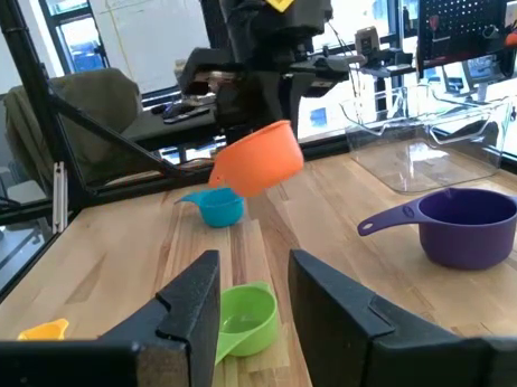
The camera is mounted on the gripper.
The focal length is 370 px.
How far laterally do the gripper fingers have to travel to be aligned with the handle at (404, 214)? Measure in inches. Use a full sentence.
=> Centering the tool tip on the handle at (404, 214) calls for a sideways translation of 6.8 inches to the right.
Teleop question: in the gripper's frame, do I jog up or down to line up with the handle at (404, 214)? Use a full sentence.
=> In the end effector's frame, the vertical direction toward the handle at (404, 214) is down.
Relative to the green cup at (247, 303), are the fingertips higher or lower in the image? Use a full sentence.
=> The fingertips are higher in the image.
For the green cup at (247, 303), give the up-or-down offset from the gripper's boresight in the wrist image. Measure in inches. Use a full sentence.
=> Relative to where the jaws point in the wrist view, the green cup at (247, 303) is 6.2 inches down.
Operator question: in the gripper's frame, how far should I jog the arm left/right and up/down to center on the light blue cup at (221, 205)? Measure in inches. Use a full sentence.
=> To line the gripper up with the light blue cup at (221, 205) in its own frame, it should move 0.6 inches to the left and 5.4 inches down.
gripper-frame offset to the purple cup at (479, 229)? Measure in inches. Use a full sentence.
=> In the end effector's own frame, reaching the purple cup at (479, 229) takes a move of 8.6 inches to the right, 3.2 inches down and 7.9 inches forward.
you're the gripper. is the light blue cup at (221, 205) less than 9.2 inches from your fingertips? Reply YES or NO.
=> NO
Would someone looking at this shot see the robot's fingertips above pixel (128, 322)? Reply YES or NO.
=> YES.
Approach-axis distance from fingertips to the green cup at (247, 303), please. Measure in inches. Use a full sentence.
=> Counting only the direction the gripper points, the green cup at (247, 303) is ahead of the jaw tips by 7.7 inches.
